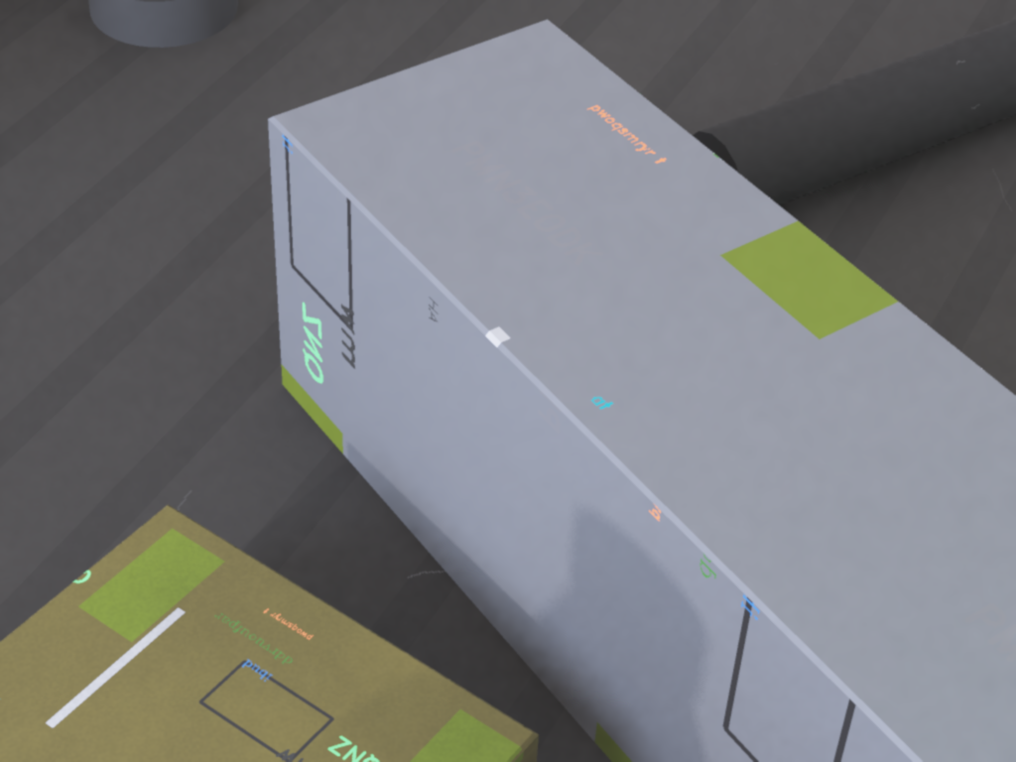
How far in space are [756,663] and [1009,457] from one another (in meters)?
0.059

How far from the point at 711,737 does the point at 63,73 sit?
0.294 meters

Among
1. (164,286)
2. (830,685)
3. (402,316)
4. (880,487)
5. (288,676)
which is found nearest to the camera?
(830,685)

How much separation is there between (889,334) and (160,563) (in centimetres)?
14.4

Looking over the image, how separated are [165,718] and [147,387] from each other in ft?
0.395

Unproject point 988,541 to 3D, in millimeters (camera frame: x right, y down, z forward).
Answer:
(79, 26, 321)

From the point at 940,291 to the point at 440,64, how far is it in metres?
0.148

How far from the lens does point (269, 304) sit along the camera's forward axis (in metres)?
0.472

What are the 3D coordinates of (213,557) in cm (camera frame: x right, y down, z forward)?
(-5.6, 3.4, 37.4)

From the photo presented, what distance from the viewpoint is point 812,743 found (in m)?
0.311

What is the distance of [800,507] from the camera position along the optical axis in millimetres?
324

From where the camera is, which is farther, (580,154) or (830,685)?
(580,154)

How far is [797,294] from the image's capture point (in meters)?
0.364

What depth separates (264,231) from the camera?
0.492m

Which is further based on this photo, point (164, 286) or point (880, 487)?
point (164, 286)

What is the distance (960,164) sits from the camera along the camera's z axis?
52.5 centimetres

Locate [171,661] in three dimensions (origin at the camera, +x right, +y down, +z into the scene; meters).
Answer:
(-0.061, 0.051, 0.356)

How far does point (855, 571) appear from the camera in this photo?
0.315 metres

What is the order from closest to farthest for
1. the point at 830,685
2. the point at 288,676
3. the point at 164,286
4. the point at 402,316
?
the point at 830,685 → the point at 288,676 → the point at 402,316 → the point at 164,286

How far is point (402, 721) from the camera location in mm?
348

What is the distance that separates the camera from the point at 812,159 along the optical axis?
0.492m

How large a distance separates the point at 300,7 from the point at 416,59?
4.2 centimetres

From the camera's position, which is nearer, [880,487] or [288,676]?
[880,487]
